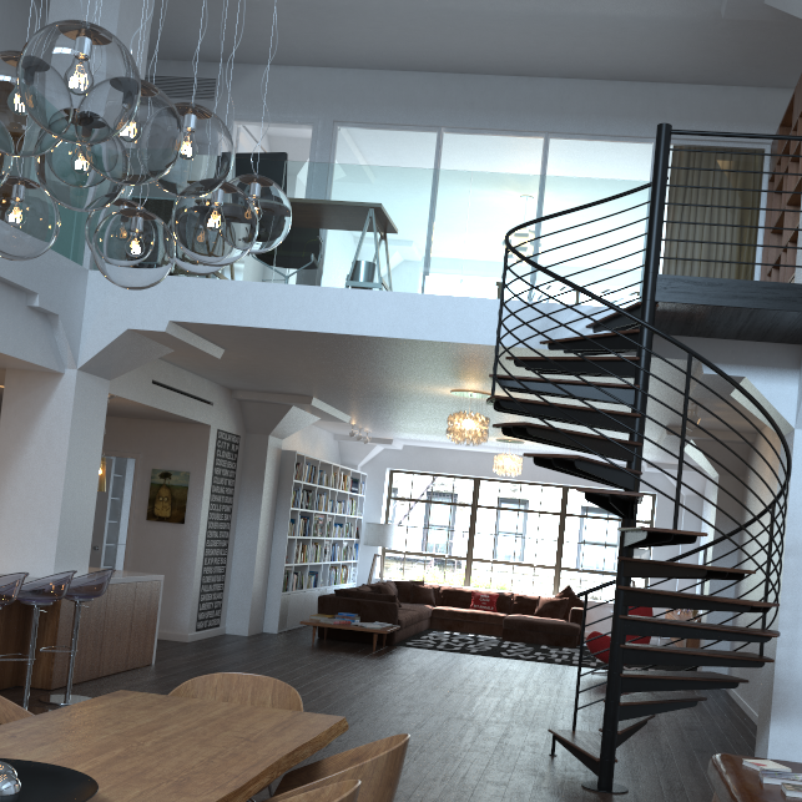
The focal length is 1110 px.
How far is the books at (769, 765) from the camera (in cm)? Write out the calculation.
Endpoints: (742, 765), (788, 766)
Physical size: about 24.4 cm
Apparent size = sqrt((788 - 742)^2 + (766 - 765)^2) = 46 px
Depth = focal length * physical size / apparent size = 1110 * 24.4 / 46 = 588.8 cm
